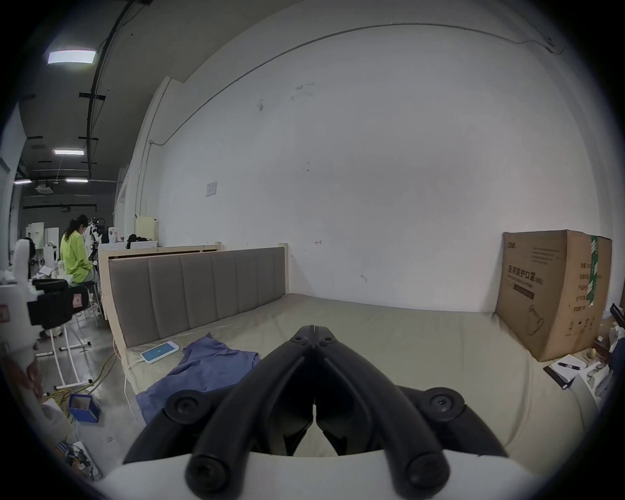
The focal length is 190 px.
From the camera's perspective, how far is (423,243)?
98.2 centimetres

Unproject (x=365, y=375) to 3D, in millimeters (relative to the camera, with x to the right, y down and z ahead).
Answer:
(21, 50, 61)

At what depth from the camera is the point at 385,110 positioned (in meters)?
1.005

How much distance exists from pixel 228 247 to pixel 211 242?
337mm

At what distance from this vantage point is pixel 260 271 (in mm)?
1140

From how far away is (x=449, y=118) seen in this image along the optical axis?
804mm

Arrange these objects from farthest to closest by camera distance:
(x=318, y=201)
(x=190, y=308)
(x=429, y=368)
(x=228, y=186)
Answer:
(x=228, y=186) → (x=318, y=201) → (x=190, y=308) → (x=429, y=368)

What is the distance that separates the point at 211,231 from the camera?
1907 millimetres

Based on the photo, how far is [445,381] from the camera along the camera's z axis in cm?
36.8

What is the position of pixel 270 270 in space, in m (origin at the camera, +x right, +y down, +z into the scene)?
(-0.283, 0.140, 1.226)

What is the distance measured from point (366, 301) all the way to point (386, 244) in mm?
398

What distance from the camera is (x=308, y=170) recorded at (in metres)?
1.315

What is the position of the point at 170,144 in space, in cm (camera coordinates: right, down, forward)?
(-298.6, -223.7, 273.1)

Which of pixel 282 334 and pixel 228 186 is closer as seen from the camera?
pixel 282 334

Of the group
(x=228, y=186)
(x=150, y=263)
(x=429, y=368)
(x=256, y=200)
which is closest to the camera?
(x=429, y=368)

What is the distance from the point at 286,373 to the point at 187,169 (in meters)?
3.154

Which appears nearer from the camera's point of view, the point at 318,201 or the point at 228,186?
the point at 318,201

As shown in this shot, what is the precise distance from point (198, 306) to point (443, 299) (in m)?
1.356

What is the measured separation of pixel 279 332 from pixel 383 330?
474 millimetres

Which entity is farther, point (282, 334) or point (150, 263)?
point (282, 334)

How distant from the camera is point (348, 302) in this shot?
116.1 centimetres

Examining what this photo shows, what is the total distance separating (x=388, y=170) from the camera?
1050mm

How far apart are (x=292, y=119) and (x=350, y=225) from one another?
42.58 inches
